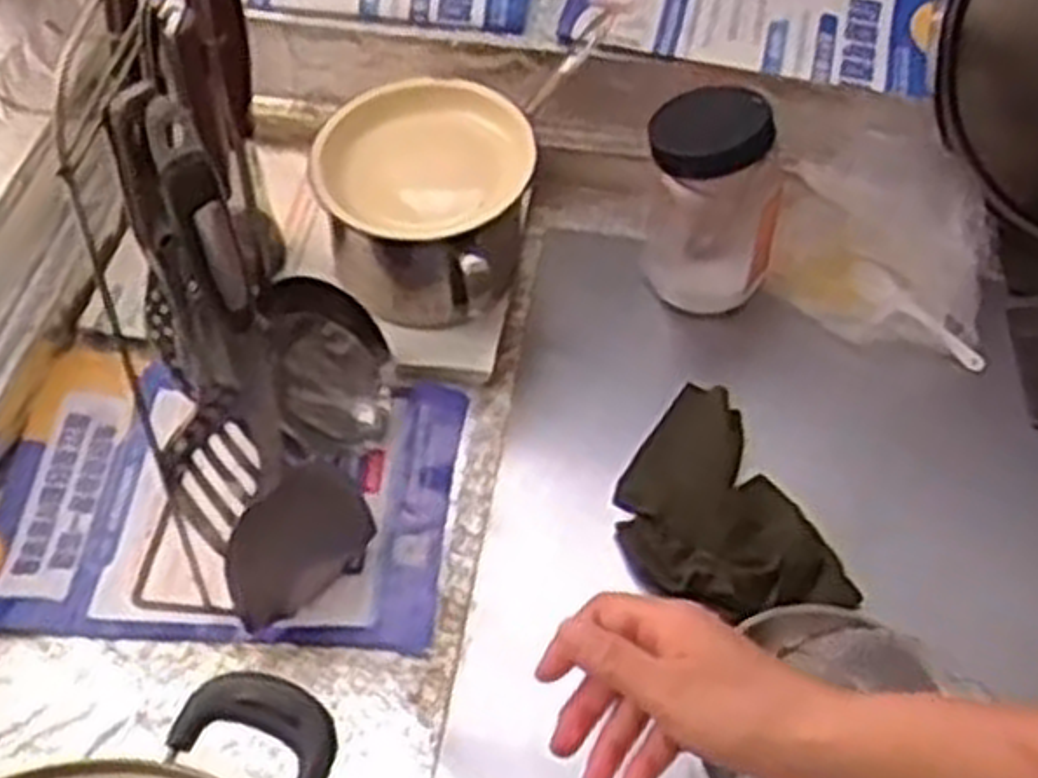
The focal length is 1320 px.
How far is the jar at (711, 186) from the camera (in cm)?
94.3
